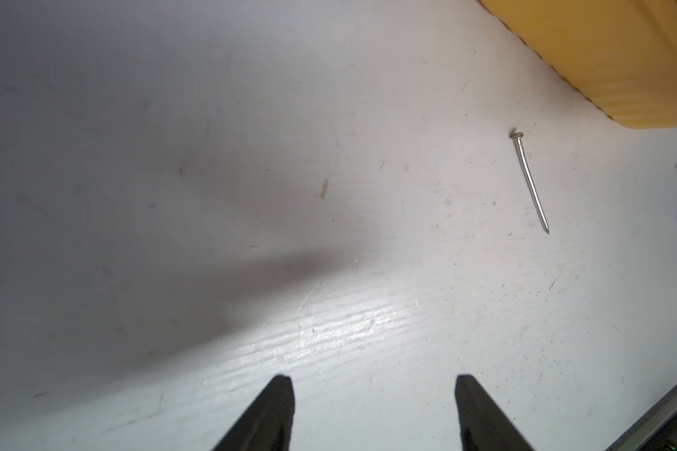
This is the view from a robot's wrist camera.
Aiming the tool tip at the yellow storage box at pixel [668, 53] without moving forward requires 5.0 inches to the right and 3.8 inches up.
Along the gripper's pointing direction, the yellow storage box at pixel [668, 53] lies ahead of the fingertips by 3.0 inches.
